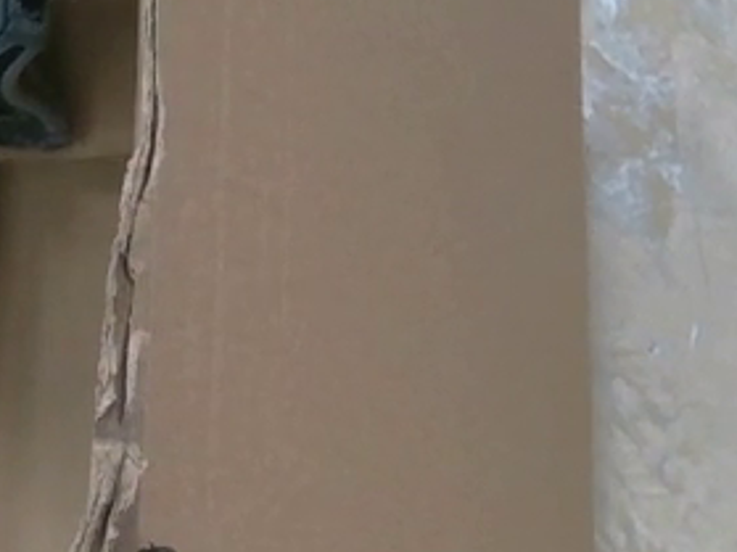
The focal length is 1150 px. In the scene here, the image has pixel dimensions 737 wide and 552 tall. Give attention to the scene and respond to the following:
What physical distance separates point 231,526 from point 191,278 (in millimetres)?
35

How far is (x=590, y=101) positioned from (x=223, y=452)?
26.5 cm

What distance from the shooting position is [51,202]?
38.3cm

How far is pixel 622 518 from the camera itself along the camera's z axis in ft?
1.216

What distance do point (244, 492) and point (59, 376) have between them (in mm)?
227

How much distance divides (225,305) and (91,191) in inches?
9.14

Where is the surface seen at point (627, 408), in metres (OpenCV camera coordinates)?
(0.078, 0.042, 0.377)

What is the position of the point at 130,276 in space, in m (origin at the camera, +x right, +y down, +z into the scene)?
(-0.031, 0.000, 0.146)

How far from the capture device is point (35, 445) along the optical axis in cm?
37.1

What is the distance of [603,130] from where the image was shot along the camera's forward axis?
0.394 m

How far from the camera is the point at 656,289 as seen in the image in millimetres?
384

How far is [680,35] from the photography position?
40.0cm

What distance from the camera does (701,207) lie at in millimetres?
390

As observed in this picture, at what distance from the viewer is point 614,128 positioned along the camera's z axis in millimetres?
394

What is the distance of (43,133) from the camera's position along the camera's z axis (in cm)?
33.9

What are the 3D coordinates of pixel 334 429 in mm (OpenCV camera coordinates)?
(-6, 25, 191)
